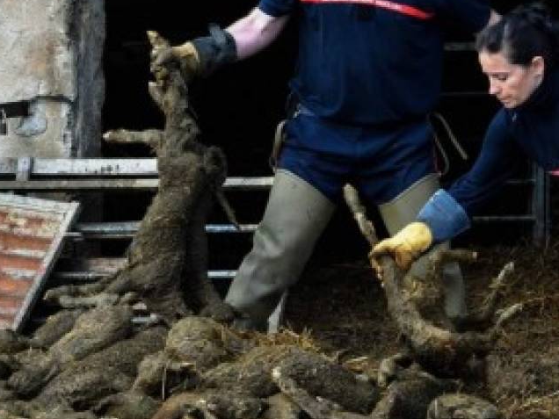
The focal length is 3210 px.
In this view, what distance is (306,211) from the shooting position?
38.2 ft

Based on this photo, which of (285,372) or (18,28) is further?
(18,28)

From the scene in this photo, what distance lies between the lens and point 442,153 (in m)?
12.2

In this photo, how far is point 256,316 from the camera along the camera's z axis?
11851 millimetres

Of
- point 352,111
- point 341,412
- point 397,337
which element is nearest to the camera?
point 341,412

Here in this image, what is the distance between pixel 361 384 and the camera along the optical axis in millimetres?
10184

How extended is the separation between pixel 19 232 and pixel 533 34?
3.57 m

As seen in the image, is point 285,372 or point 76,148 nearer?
point 285,372

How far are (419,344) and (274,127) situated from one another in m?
9.11

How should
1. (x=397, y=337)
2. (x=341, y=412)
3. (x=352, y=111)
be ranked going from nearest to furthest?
(x=341, y=412) → (x=352, y=111) → (x=397, y=337)

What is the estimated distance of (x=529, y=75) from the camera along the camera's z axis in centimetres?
988

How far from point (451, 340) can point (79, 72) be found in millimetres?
3667

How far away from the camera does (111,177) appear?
13331 mm

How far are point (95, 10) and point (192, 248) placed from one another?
8.08 ft

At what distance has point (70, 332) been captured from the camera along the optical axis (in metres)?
10.9

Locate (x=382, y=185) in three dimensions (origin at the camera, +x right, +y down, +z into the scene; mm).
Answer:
(377, -87, 11716)

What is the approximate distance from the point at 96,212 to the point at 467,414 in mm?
4275

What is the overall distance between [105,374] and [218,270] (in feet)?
16.0

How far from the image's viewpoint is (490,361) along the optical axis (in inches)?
517

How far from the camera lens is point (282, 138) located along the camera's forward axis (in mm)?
11891

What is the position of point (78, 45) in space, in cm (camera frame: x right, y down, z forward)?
(-85, -69, 1350)

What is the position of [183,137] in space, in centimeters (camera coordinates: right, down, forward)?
(-34, -26, 1147)

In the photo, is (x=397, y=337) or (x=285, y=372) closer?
(x=285, y=372)
